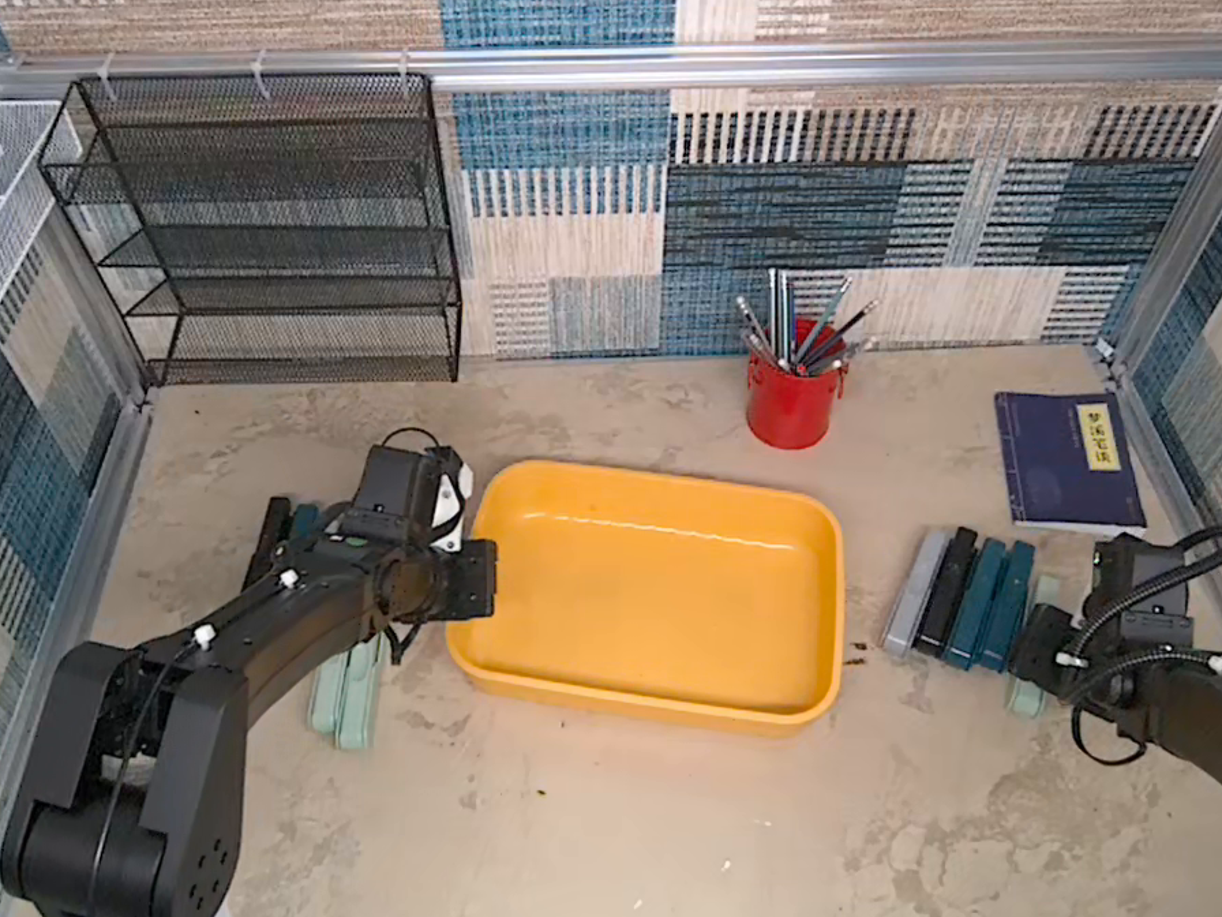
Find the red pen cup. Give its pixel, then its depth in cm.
(787, 408), 111.5 cm
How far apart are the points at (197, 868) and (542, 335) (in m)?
0.843
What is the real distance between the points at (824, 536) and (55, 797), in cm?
70.8
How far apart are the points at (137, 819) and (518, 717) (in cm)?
48.6
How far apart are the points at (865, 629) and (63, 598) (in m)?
0.830
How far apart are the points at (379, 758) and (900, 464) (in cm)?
62.5
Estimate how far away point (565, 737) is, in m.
0.943
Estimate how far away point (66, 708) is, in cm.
49.8
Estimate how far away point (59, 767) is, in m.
0.490
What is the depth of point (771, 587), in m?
1.029
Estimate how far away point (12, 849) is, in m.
0.483
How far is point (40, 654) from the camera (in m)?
1.054
